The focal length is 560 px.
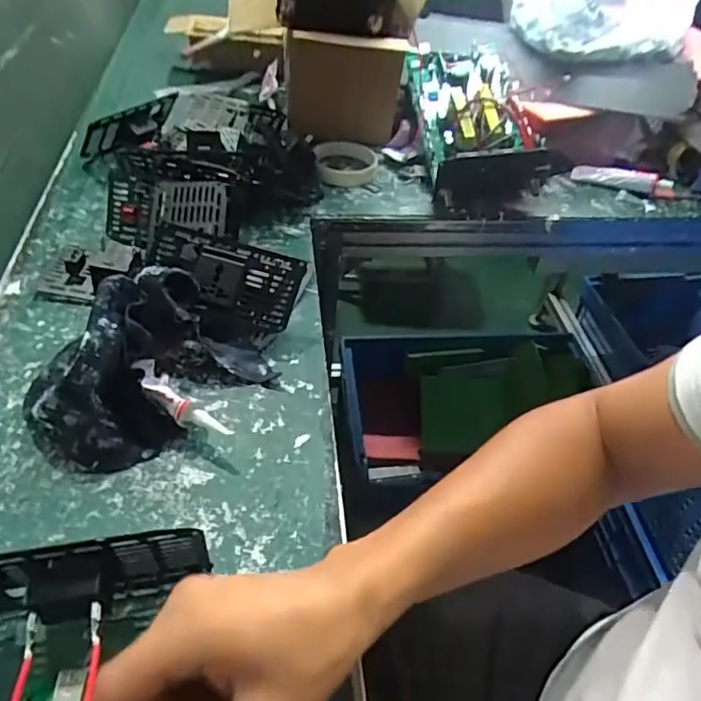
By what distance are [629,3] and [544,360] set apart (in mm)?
676

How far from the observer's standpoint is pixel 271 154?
2.074 ft

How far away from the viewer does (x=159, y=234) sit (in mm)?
489

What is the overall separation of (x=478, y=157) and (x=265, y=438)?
39.5 centimetres

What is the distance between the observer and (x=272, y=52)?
0.797 meters

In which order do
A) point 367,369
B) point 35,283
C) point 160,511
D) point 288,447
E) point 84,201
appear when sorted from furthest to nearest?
point 367,369 → point 84,201 → point 35,283 → point 288,447 → point 160,511

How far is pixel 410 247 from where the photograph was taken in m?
0.689

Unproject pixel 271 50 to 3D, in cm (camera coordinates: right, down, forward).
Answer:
(-11.2, -42.7, 79.5)

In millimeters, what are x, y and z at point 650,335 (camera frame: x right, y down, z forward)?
(814, -41, 1513)

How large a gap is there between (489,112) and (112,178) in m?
0.447

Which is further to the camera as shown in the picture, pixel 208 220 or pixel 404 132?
pixel 404 132

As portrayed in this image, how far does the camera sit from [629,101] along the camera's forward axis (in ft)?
2.592

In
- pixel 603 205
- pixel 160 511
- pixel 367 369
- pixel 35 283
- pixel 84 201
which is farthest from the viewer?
pixel 367 369

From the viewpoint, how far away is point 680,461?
352 mm

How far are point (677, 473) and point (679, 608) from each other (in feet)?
0.264

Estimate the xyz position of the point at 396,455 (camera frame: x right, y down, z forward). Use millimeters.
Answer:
(90, 208, 1105)

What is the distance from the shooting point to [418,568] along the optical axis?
0.286m

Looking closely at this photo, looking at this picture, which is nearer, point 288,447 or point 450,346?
point 288,447

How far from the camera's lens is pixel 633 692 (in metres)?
0.310

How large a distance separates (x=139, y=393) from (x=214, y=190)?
235mm

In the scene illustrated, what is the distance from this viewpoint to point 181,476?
389mm

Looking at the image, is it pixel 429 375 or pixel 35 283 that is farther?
pixel 429 375

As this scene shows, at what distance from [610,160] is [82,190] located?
2.163 ft
